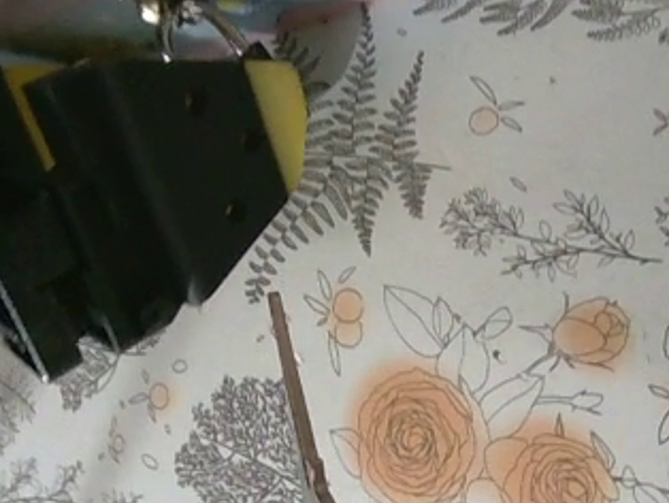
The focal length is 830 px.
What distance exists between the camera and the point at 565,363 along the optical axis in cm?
21.2

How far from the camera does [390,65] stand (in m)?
0.252

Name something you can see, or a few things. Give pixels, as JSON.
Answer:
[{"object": "thin metal key", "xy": [305, 442]}]

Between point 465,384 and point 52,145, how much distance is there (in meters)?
0.122

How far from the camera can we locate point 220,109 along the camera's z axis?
193 mm

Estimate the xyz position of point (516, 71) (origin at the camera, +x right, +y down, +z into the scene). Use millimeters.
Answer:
(50, -50, 229)

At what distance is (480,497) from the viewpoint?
0.721 ft

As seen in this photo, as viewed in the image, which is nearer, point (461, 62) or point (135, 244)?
point (135, 244)

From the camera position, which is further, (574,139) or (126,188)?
(574,139)

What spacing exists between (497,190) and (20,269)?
12.4 centimetres

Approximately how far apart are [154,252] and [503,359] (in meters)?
0.095

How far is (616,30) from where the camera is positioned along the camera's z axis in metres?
0.215

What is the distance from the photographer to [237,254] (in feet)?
0.659

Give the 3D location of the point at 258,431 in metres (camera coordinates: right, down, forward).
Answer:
(-0.024, 0.057, 0.262)

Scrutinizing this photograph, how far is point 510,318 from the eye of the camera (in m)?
0.221

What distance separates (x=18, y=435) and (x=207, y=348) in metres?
0.104

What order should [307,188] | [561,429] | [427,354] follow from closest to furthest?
[561,429], [427,354], [307,188]

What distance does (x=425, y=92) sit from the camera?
0.244m
